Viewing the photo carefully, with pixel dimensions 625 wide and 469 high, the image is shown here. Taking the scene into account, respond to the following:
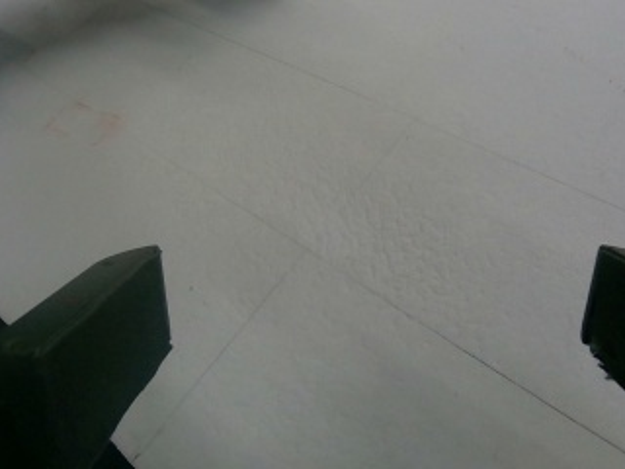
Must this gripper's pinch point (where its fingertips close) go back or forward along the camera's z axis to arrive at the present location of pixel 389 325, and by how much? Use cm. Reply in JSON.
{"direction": "forward", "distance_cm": 6.3}

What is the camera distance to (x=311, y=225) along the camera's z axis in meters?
0.204

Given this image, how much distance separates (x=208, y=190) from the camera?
22.5 cm

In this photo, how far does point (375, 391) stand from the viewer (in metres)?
0.164

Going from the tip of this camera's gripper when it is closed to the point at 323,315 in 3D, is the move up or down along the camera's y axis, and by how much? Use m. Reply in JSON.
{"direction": "down", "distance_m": 0.028}

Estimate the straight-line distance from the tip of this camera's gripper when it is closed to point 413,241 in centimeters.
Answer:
8.5

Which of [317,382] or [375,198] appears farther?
[375,198]

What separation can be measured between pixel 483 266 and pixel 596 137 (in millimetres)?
93

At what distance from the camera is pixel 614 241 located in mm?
175

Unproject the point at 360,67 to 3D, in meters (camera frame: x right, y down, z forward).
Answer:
(0.029, -0.099, 0.250)

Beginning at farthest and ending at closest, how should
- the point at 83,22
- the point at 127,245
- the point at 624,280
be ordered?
the point at 83,22 → the point at 127,245 → the point at 624,280

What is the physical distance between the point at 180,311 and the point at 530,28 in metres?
0.250

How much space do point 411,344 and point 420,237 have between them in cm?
4.9

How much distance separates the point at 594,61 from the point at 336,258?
18.2 cm

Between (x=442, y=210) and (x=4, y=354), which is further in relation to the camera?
(x=442, y=210)

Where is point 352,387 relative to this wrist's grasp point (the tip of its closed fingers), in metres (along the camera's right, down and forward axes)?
(0.001, 0.054, 0.054)

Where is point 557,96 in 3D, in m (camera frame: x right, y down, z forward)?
(0.130, -0.073, 0.216)

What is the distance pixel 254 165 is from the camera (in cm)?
22.8

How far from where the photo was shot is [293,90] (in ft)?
0.818

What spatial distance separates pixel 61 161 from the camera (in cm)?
25.3

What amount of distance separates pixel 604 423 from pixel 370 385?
3.32 inches

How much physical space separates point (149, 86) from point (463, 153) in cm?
19.6

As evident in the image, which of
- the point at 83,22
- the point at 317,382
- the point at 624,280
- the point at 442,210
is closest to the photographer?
the point at 624,280

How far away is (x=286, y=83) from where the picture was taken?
0.832 ft

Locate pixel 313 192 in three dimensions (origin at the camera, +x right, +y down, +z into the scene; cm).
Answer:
(0.1, -2.1, 21.3)

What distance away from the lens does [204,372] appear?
0.179m

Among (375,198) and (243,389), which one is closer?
(243,389)
